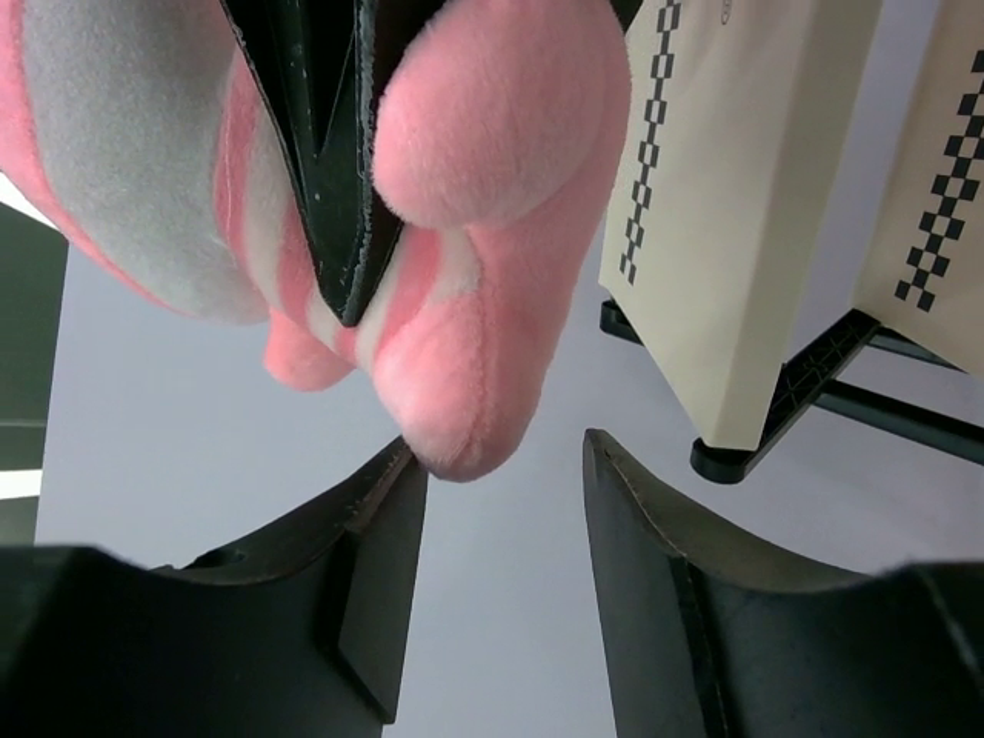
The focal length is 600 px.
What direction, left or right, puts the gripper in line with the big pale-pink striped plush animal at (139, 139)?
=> left
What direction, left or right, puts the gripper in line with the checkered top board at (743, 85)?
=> right
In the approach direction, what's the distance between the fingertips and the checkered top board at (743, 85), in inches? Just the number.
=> 6.1
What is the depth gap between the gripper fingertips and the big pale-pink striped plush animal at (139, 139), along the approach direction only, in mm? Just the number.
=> 41
